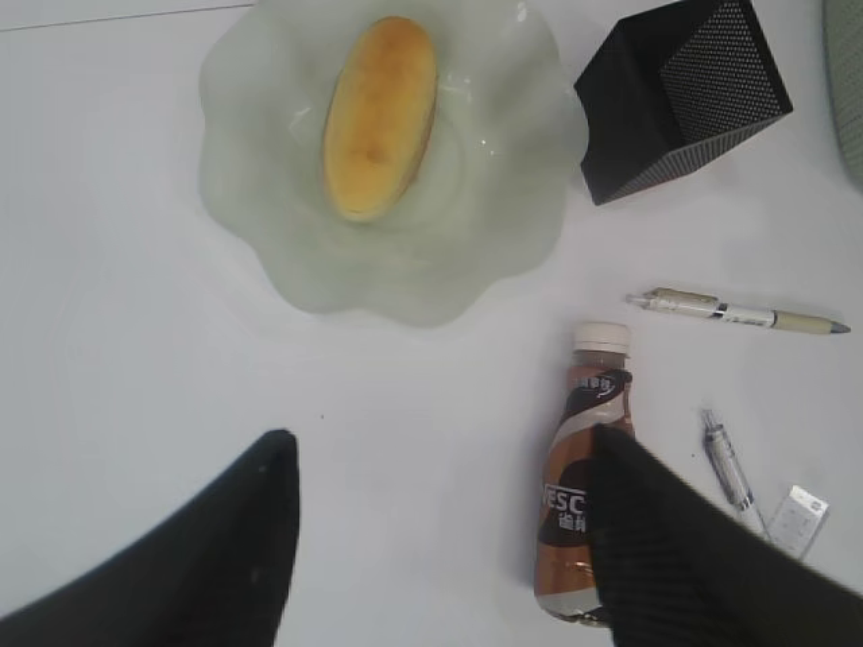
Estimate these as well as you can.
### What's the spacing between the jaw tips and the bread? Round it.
Around 27cm.

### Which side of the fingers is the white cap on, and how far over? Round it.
9cm to the right.

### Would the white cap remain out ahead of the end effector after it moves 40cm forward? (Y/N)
N.

